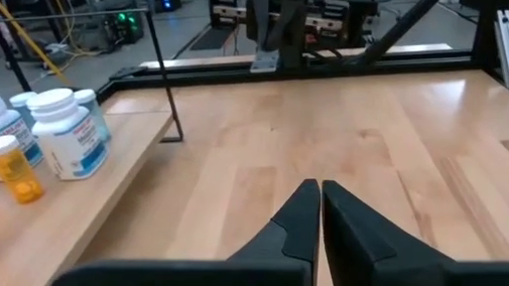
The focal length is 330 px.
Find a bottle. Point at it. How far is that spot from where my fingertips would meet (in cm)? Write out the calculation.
Where the fingertips would meet: at (317, 199), depth ≈ 11.0 cm
Bottle: at (73, 145), depth ≈ 30.9 cm
Ahead = object depth - fingertip depth = 30.9 - 11.0 = 19.9 cm
Right of the fingertips ≈ -21.4 cm
Down from the fingertips ≈ -1.6 cm
Total distance = sqrt(ahead^2 + right^2 + down^2) = sqrt(19.9^2 + (-21.4)^2 + (-1.6)^2) = 29.3 cm
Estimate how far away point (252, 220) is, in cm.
32.5
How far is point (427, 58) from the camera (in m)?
0.63
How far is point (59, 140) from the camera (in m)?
0.30
